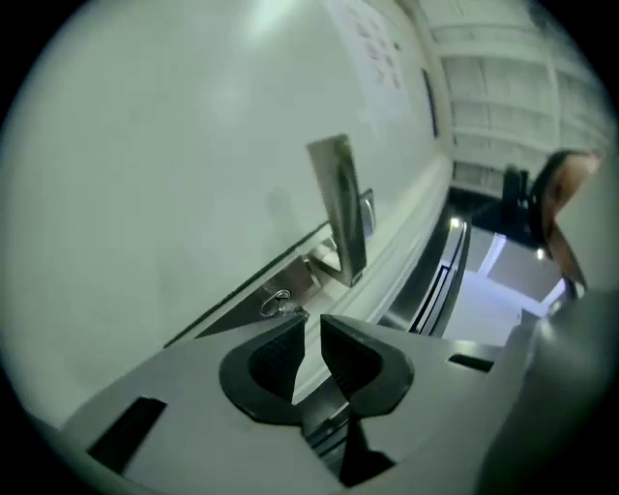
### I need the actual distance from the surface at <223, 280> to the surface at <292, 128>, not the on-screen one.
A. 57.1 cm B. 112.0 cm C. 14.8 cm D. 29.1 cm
C

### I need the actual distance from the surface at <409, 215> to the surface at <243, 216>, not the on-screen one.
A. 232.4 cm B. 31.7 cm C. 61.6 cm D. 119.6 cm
B

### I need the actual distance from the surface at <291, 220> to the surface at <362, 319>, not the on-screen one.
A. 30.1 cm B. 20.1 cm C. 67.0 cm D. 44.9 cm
B

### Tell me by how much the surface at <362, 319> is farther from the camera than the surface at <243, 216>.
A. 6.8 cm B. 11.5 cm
B

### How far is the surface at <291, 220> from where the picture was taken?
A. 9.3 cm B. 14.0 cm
B

